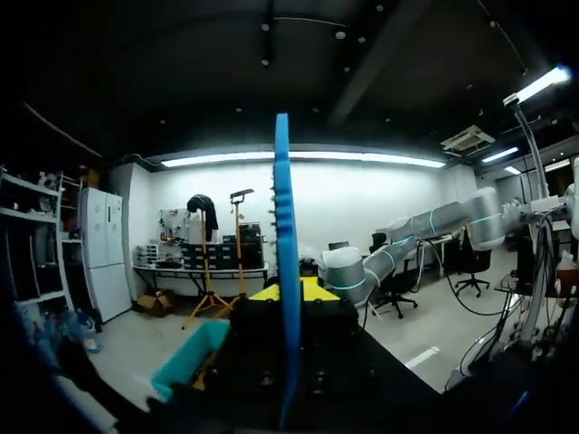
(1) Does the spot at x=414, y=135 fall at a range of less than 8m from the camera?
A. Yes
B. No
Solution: A. Yes
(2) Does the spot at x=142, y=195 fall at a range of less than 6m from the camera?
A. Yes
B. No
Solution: A. Yes
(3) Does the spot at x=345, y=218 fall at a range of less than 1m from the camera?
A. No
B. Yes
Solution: A. No
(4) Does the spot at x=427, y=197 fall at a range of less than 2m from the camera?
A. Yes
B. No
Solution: B. No
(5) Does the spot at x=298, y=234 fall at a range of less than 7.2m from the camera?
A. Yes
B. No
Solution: A. Yes
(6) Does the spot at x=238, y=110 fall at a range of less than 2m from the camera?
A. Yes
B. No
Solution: B. No
